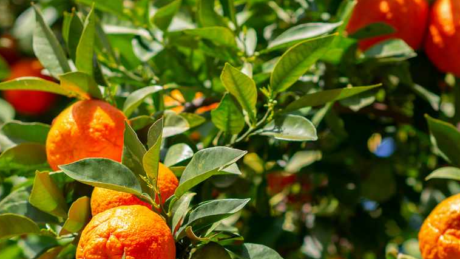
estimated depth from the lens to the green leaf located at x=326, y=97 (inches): 34.0
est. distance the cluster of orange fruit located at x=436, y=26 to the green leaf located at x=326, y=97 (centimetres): 16.3
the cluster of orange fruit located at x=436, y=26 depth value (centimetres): 97.9
